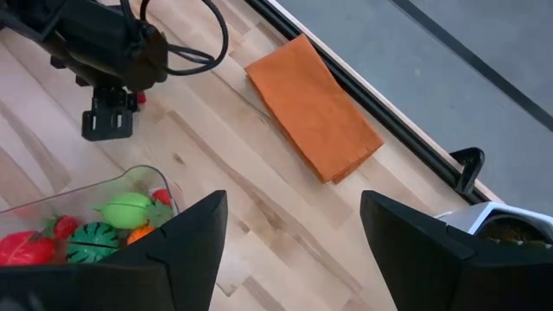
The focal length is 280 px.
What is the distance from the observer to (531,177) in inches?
55.45

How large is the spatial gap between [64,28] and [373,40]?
155.9cm

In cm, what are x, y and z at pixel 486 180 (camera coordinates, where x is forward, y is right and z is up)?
(138.4, 104.0, -12.6)

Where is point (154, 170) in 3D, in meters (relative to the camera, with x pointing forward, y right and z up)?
(0.430, -0.187, -0.023)

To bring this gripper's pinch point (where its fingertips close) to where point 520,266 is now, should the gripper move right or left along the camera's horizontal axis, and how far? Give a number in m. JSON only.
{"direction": "right", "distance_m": 0.031}

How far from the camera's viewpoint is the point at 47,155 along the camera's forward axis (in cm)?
42.2

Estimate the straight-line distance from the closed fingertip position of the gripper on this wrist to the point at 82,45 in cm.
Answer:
24.8

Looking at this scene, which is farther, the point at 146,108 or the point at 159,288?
the point at 146,108

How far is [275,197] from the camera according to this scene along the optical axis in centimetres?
43.5

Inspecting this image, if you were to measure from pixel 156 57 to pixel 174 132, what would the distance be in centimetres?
17.9

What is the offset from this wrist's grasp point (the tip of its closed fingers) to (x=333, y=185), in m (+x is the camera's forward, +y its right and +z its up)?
(0.337, 0.080, -0.029)

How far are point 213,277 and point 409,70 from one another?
166.6cm

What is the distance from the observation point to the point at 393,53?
1514mm

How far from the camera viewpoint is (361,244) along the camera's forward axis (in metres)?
0.429

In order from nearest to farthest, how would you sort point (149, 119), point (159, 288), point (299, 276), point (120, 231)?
1. point (159, 288)
2. point (120, 231)
3. point (299, 276)
4. point (149, 119)

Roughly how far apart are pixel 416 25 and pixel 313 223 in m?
1.590

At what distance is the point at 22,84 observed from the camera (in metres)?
0.444

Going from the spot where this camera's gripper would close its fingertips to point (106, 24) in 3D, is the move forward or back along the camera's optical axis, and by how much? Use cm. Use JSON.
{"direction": "forward", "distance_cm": 12.5}

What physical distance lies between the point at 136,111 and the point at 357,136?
1.162 ft

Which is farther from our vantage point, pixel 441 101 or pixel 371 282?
pixel 441 101

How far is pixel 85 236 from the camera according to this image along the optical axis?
34.8 centimetres

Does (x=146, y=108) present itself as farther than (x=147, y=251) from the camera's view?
Yes

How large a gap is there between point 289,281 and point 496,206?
10.97 inches

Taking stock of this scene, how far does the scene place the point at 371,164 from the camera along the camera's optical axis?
459mm

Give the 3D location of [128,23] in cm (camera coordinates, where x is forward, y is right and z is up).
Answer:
(23.8, -12.6, 11.2)

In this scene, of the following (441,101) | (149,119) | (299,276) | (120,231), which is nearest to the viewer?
(120,231)

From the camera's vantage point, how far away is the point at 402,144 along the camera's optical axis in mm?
470
